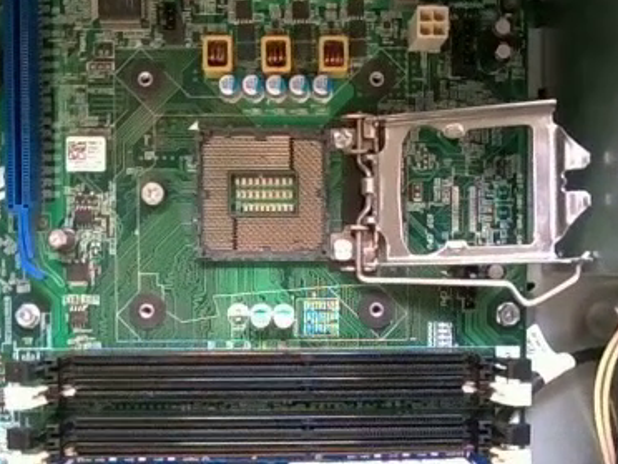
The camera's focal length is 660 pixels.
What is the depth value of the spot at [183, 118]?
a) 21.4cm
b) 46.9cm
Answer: a
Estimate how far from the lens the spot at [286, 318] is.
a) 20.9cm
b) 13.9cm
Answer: a
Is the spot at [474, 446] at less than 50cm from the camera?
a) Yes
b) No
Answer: a
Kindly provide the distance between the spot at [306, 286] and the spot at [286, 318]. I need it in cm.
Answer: 1.2cm
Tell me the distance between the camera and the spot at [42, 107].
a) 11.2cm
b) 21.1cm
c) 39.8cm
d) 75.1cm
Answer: b
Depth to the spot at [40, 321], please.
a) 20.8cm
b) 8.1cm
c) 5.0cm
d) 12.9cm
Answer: a
